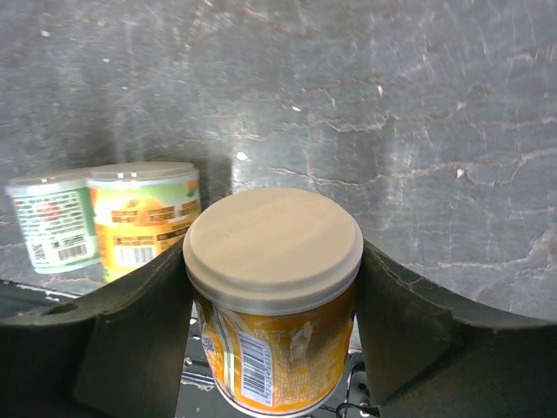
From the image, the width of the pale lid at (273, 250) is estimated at 2.4 in.
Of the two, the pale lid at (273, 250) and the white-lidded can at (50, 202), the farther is the white-lidded can.
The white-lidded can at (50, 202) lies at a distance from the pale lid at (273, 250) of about 8.2 in.
